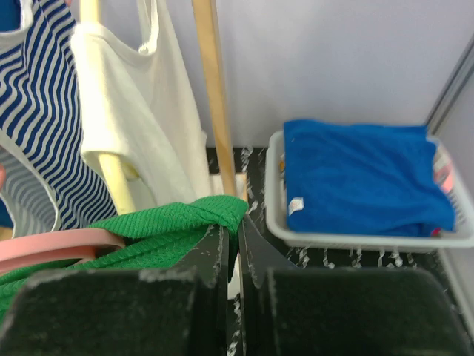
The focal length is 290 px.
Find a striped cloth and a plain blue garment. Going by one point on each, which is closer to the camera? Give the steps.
Striped cloth: pixel (52, 192), depth ≈ 28.2 cm
Plain blue garment: pixel (361, 177), depth ≈ 53.0 cm
Compare the depths: 28.2 < 53.0
Closer: striped cloth
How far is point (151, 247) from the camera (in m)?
0.130
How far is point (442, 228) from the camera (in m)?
0.477
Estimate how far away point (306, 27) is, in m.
0.513
